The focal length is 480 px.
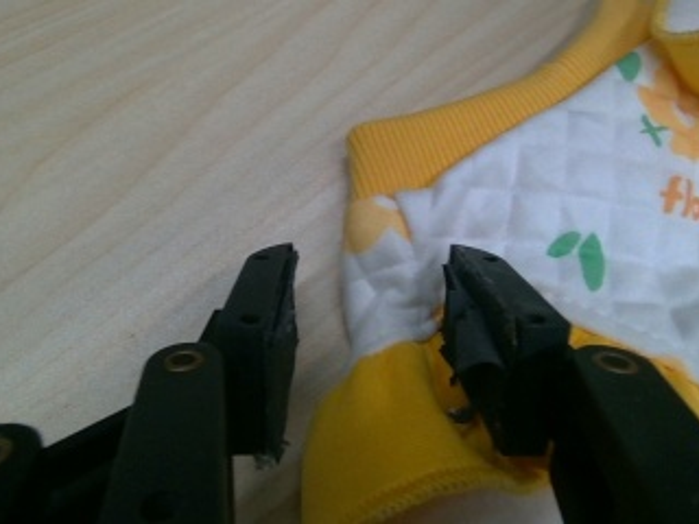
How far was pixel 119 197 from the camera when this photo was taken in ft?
0.388

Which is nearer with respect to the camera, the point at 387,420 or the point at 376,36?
the point at 387,420

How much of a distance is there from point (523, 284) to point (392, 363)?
0.089 ft

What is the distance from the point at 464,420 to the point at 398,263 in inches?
1.28

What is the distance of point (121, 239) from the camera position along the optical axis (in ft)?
0.376

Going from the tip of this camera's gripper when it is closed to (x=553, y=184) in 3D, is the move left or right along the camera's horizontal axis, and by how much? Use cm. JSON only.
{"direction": "right", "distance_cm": 4.0}

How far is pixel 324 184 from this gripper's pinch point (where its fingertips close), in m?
0.033

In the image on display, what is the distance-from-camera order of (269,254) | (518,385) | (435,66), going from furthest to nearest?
(435,66) → (269,254) → (518,385)

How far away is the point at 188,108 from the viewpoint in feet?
0.424

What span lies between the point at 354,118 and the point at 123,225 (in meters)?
0.068

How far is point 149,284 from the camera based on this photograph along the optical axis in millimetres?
112

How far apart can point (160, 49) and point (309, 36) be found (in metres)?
0.044

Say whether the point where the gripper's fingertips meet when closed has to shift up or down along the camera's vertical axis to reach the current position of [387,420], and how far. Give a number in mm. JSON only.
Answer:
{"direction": "down", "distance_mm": 18}

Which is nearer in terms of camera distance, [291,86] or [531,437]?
[531,437]

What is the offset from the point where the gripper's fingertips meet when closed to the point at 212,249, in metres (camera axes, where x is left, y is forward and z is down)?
(0.039, 0.002, -0.011)

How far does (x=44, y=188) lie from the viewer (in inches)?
4.60

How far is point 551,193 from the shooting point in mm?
106

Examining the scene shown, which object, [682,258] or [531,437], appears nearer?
[531,437]

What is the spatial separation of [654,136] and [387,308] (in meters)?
0.078

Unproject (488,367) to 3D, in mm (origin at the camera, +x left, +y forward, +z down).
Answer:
(-22, 75, 17)

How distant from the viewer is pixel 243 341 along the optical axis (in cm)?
7.1

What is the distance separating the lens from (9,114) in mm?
123

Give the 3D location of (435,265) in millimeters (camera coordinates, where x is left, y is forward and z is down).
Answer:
(-18, 99, 1)

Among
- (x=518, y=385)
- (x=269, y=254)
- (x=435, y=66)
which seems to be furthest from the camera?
(x=435, y=66)

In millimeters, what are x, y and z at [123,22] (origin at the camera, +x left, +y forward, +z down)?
(67, 137, -71)

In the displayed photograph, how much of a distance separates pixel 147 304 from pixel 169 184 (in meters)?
0.032

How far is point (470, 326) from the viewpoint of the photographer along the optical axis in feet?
0.265
